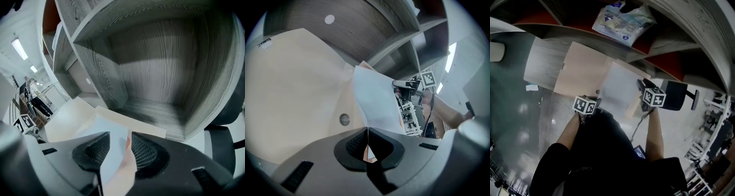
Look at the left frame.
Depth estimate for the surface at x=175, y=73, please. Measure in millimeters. Approximately 150 millimeters.
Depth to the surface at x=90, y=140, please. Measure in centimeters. I'd say 6.5 centimeters.
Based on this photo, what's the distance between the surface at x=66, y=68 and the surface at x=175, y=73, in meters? Looks like 0.770 meters.
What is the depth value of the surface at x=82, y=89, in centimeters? 59.0 centimeters, roughly.
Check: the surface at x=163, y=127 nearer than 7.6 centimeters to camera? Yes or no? No.
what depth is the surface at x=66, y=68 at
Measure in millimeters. The surface at x=66, y=68 sits about 450 millimeters away.
